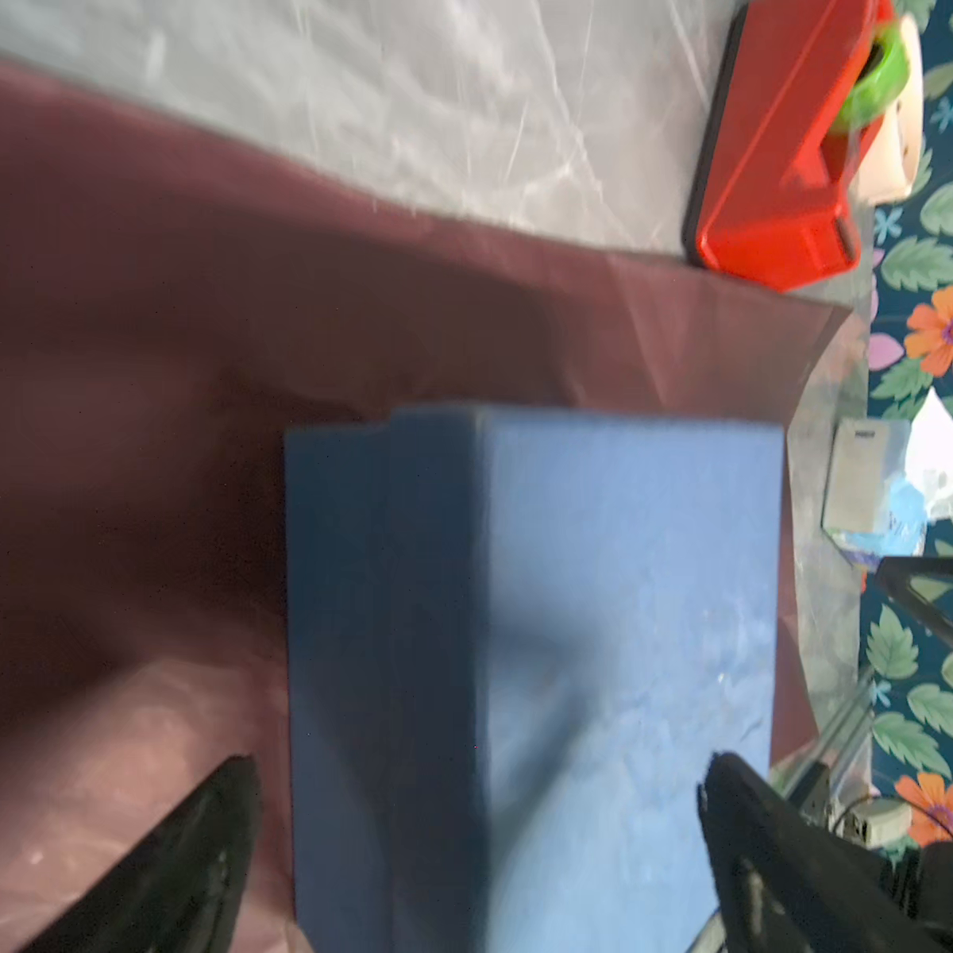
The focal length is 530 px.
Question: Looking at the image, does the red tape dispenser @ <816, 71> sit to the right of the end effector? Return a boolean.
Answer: True

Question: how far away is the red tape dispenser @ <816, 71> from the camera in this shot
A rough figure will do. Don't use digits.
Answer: Twenty-five centimetres

